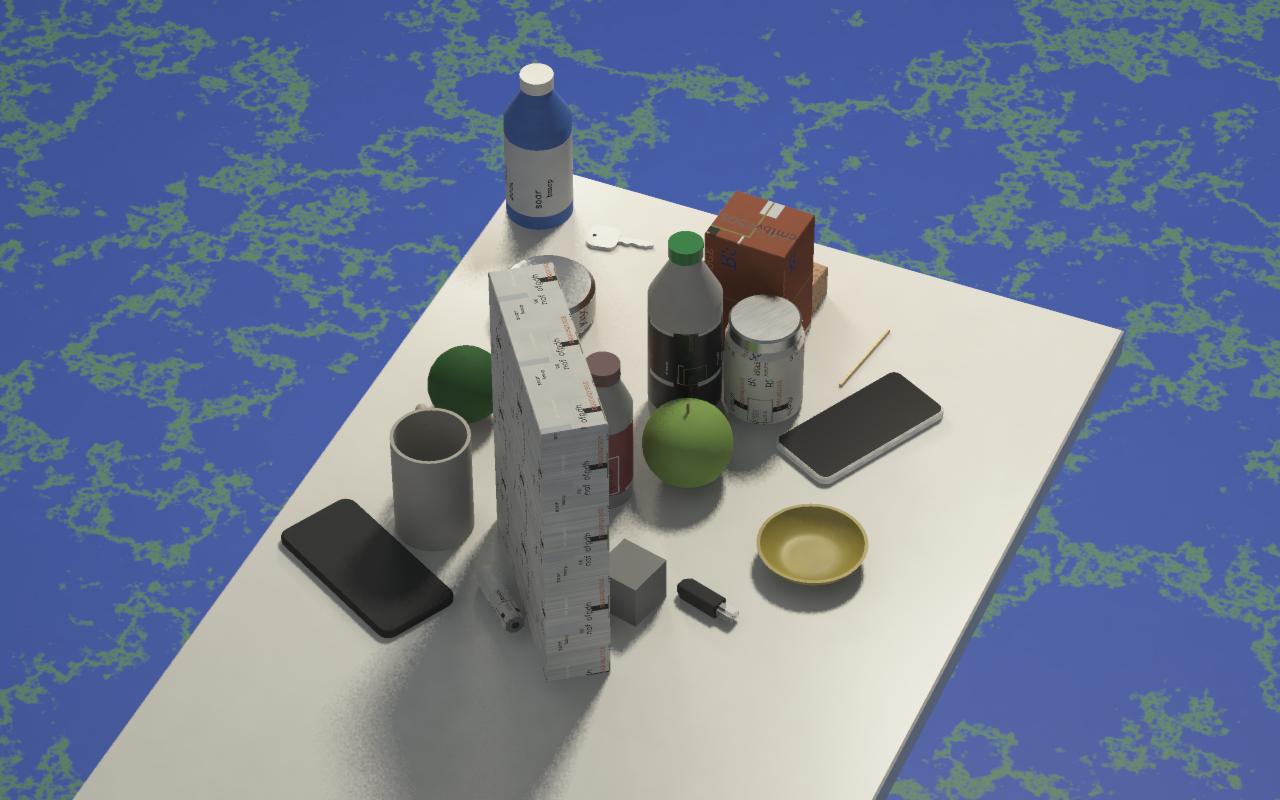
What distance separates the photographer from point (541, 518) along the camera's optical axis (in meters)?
3.17

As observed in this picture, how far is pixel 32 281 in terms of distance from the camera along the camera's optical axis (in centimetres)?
470.2

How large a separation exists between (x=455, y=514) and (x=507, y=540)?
0.05 metres

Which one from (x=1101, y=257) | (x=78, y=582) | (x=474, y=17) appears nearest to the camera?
(x=78, y=582)

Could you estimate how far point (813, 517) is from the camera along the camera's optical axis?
3416 millimetres

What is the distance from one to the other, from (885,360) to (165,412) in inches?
47.93

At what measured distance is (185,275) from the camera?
15.450ft

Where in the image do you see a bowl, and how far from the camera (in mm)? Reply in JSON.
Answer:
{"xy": [812, 544], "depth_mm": 3404}

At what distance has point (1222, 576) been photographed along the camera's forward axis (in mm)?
4352

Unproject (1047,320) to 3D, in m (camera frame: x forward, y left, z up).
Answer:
(3.613, -0.359, 0.070)

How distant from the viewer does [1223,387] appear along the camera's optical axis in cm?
456.8

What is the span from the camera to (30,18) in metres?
5.06

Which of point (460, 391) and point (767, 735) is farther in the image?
point (460, 391)

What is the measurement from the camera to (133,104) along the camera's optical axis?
16.200 feet

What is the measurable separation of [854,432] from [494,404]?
344mm

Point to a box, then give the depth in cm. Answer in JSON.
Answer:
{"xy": [551, 471], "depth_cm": 313.6}

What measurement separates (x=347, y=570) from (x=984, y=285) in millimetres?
1487

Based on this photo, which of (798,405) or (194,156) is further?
(194,156)

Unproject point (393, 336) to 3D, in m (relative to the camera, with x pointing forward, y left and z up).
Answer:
(4.632, 0.279, 0.072)
